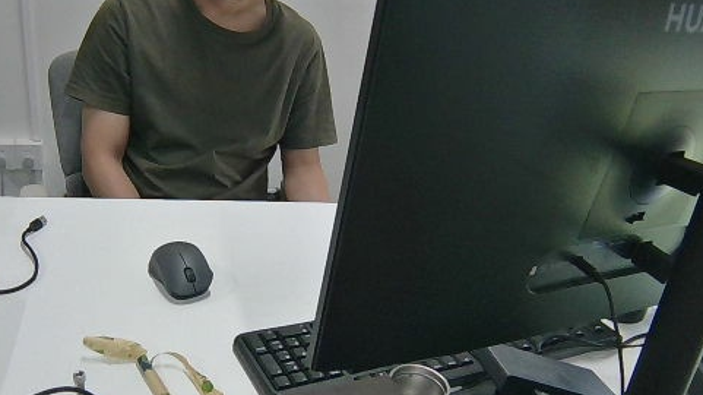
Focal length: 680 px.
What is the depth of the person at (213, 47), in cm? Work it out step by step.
Actual size ≈ 46.1 cm
Opposite edges: (79, 47), (322, 47)
Size in pixels = 322 − 79 = 243 px
Distance = focal length × actual size ÷ size in pixels = 680 × 46.1 ÷ 243 = 129.0 cm
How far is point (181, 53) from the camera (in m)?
1.24
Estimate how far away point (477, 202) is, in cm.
46.4
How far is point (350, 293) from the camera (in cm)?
47.0
